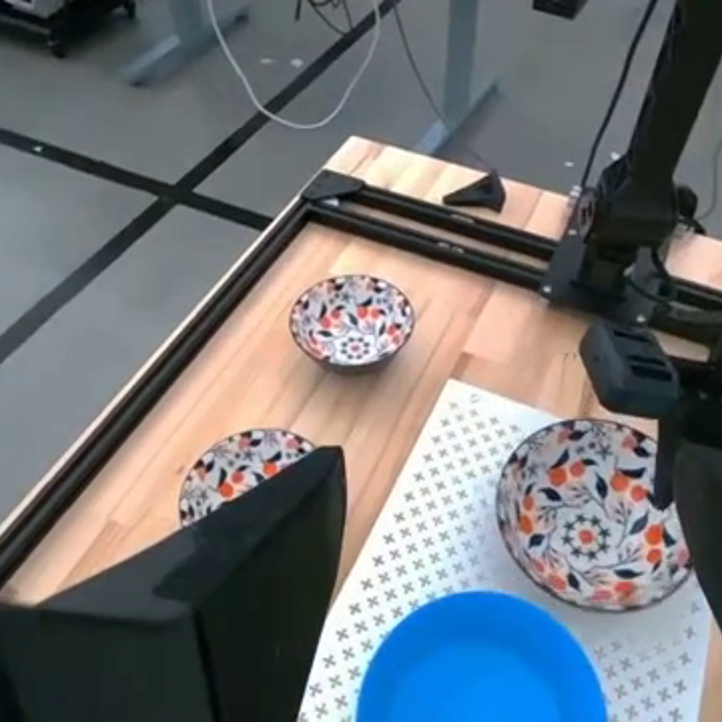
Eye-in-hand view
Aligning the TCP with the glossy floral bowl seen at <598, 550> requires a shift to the right.
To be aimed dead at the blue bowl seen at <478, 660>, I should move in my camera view down.
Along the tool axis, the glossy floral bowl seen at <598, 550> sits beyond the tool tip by 260 millimeters.
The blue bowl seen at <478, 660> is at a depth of 356 millimeters.
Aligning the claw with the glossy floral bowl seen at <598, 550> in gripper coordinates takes 80 millimeters to the right and 201 millimeters down.
